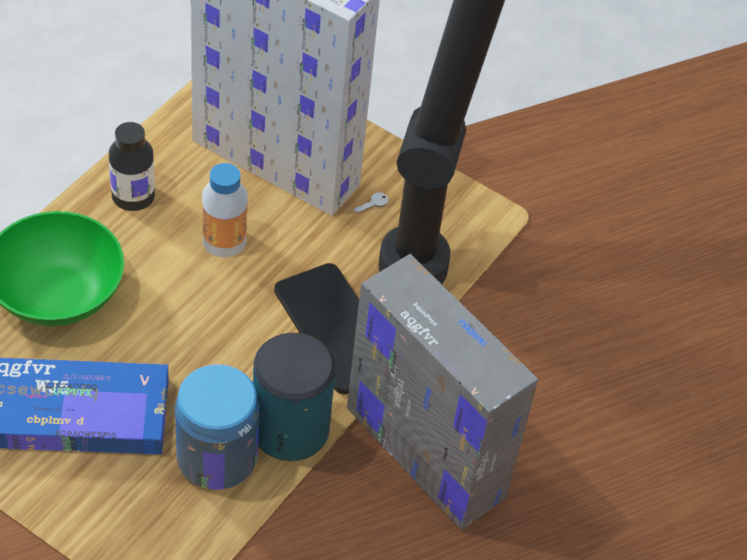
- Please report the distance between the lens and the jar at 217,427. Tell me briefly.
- About 1.44 m.
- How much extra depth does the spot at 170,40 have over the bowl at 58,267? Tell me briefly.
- Estimated 1.31 m.
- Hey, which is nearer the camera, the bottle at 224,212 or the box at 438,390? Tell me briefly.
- The box, I think.
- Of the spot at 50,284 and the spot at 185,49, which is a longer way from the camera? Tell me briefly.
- I'd go with the spot at 185,49.
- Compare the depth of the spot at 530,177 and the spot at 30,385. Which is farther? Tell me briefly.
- Looks like the spot at 530,177.
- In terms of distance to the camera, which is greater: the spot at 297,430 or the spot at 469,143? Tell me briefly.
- The spot at 469,143, I'd say.
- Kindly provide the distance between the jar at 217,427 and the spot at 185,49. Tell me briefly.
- They're about 1.63 m apart.
